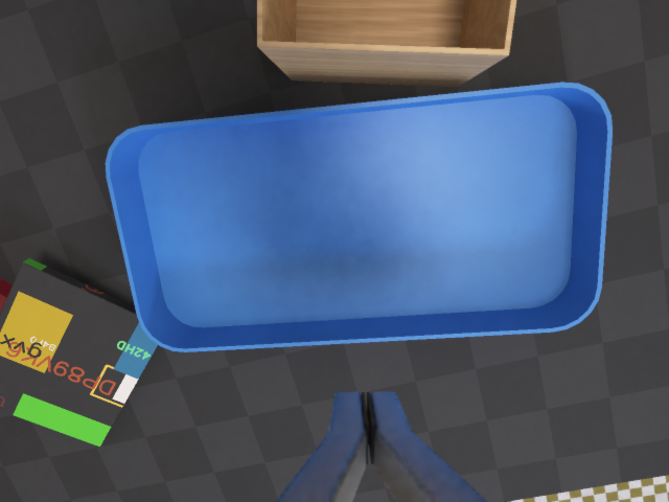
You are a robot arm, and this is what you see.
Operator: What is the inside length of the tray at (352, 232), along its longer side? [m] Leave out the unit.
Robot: 0.306
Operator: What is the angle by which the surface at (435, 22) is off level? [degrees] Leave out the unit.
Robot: 0
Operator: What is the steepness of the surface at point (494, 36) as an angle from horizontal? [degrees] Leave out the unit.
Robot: 90
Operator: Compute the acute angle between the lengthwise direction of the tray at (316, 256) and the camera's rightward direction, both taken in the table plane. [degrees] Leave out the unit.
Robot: 5
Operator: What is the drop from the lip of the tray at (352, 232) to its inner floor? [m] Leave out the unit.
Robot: 0.035
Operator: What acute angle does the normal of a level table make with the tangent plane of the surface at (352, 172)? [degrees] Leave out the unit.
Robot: 90
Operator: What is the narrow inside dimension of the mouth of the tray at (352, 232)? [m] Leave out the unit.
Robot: 0.150
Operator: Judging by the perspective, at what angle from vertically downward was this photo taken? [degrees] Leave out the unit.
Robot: 15
